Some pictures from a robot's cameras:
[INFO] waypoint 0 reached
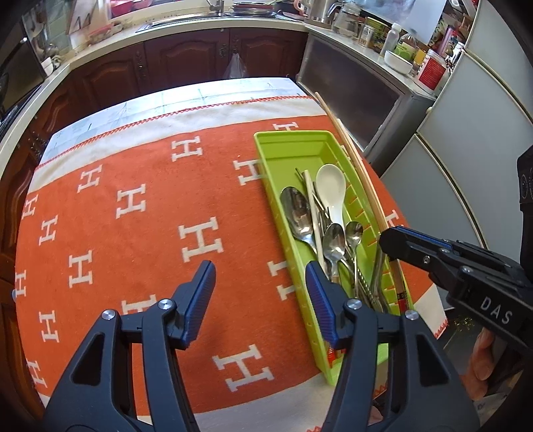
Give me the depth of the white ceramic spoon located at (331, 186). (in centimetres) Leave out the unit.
25.9
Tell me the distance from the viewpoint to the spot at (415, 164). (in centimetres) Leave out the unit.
49.6
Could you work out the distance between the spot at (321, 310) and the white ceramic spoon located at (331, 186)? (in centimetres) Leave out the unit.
20.0
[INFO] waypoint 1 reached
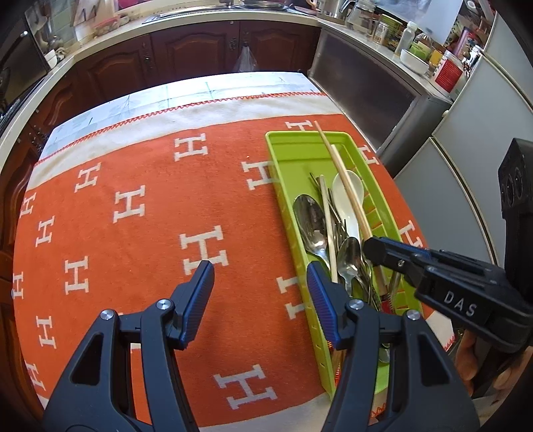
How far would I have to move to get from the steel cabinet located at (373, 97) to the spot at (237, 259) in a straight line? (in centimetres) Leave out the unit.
71.7
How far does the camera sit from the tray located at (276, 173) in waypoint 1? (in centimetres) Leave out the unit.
20.4
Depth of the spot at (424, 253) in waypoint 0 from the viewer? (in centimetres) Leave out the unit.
9.3
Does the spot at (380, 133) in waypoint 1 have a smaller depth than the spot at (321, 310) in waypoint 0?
no
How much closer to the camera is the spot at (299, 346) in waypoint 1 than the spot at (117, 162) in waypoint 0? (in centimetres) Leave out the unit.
9.8
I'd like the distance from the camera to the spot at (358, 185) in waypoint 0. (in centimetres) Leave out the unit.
23.8
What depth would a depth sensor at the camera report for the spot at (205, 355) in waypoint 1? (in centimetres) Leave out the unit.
15.3
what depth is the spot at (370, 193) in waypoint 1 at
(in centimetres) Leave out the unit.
22.3
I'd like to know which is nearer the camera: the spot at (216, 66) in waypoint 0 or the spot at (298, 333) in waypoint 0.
spot at (298, 333) in waypoint 0
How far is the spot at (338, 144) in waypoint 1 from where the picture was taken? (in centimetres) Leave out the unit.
26.2
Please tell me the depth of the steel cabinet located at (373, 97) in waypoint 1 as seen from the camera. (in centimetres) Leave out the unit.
56.8
